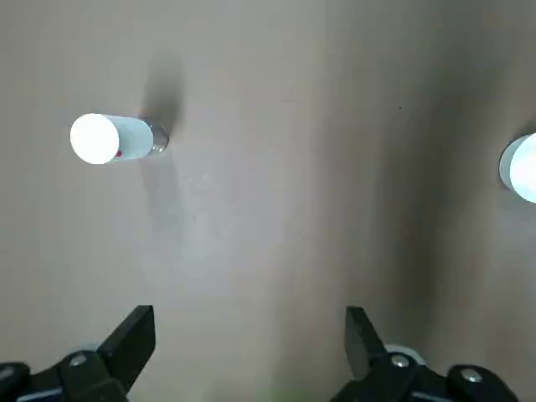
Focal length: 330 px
TCP line-up move for the oil pot at pixel x=113, y=138	18.0cm left, then 10.0cm up
the oil pot at pixel x=113, y=138 depth value	38.2cm
